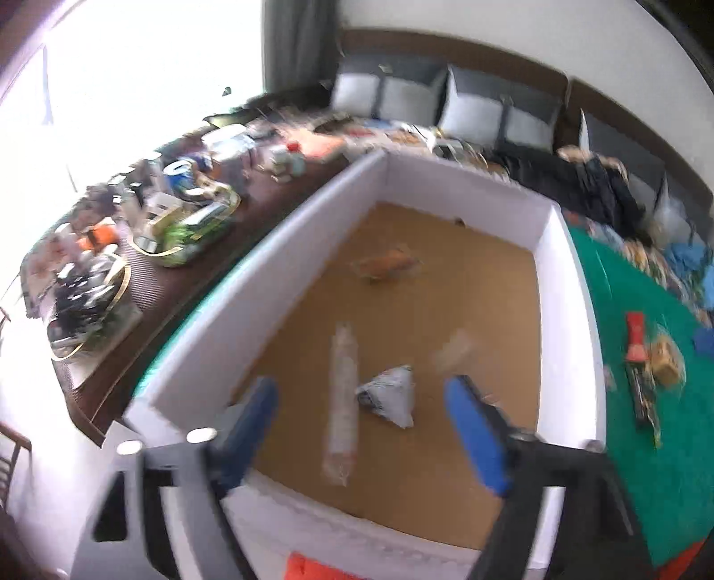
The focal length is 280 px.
Relative to the camera, the spot at (391, 217) sits at a depth of 0.435 metres.
The spot at (250, 83) has a depth from the camera of 1.077 metres.
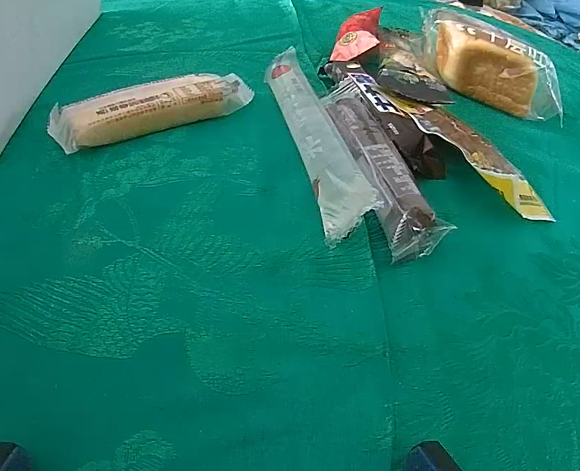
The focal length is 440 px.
Relative to the camera, the spot at (339, 227) sits at a depth of 0.165 metres.
The spot at (314, 154) has a depth from the camera of 0.180 metres.
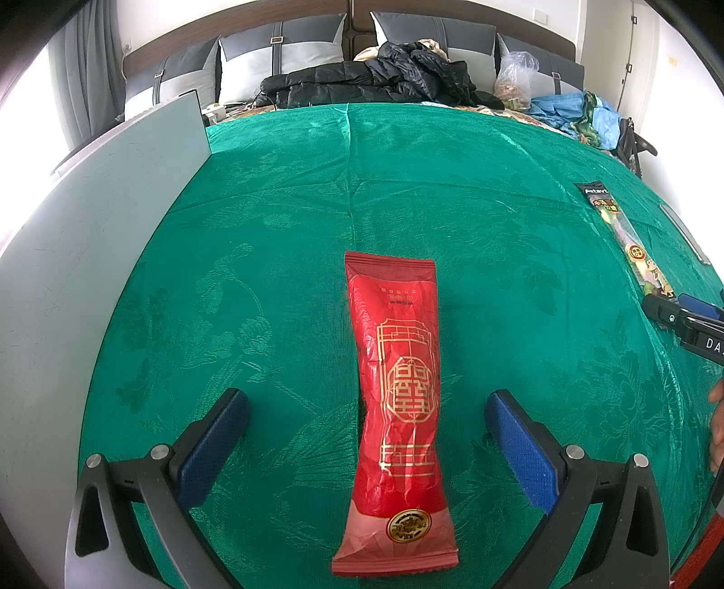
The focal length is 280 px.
Relative to the camera, the spot at (412, 399) sits at a depth of 0.087 metres.
The spot at (412, 265) has a depth from the camera of 0.128 metres.
